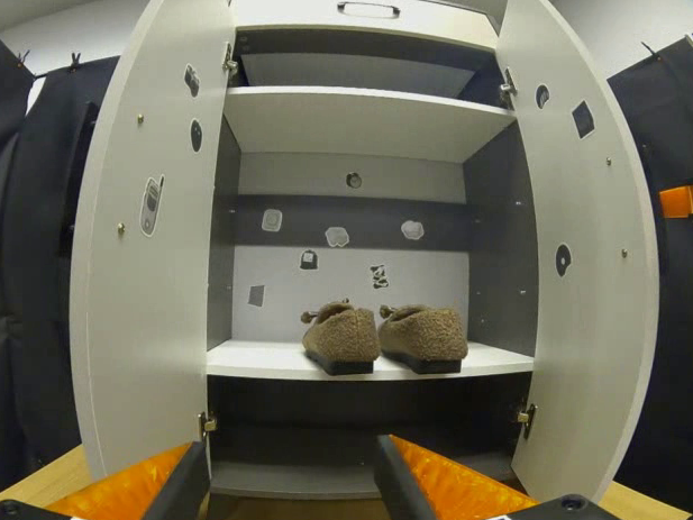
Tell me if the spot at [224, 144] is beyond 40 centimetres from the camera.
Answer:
Yes
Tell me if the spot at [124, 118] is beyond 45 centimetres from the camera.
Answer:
No
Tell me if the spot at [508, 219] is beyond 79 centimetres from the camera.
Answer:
No
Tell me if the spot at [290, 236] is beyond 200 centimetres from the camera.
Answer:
No
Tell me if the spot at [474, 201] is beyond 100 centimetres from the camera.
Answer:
No
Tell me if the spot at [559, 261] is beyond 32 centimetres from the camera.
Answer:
Yes
